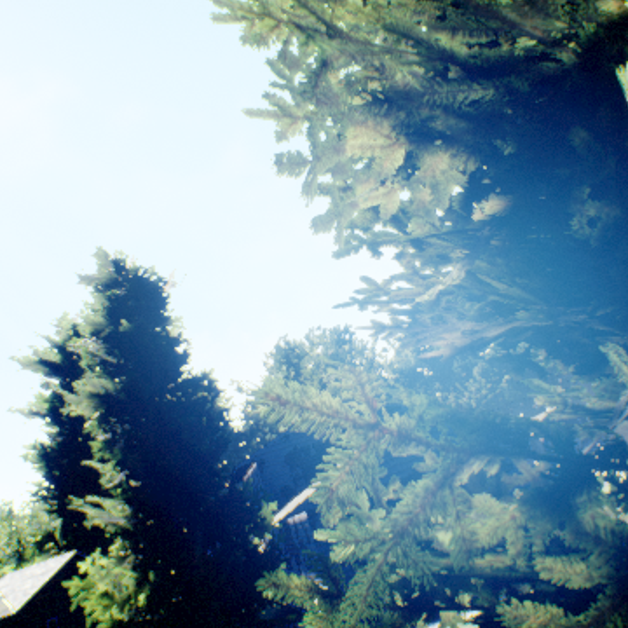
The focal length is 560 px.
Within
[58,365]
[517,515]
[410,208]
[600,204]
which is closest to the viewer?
[517,515]

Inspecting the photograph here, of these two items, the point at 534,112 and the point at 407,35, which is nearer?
the point at 534,112

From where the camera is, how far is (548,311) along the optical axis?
350 centimetres

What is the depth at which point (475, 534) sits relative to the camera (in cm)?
217

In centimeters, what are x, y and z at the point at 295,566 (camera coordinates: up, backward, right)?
(-1208, -2737, -80)

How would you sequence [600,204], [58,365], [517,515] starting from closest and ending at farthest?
[517,515] < [600,204] < [58,365]

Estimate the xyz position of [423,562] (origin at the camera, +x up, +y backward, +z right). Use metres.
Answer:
(-0.90, -2.05, 0.40)

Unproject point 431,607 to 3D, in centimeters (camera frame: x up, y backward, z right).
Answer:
(-179, -344, 73)

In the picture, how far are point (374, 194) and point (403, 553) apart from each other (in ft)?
10.2

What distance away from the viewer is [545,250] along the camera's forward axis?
4.40m

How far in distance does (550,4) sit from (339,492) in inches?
91.8

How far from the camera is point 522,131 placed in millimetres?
2627

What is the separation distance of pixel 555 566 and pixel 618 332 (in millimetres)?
1600

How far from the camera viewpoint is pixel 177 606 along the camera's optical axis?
17.6 metres

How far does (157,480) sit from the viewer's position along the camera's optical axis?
18.4 metres

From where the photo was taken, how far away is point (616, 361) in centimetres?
224

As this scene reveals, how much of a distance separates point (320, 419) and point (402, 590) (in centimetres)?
202

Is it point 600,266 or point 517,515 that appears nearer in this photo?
point 517,515

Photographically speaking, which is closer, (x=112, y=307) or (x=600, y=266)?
(x=600, y=266)

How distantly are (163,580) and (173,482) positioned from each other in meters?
2.91

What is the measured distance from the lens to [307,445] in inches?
1322

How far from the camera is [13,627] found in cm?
3027

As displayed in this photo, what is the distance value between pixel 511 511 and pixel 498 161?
230 cm
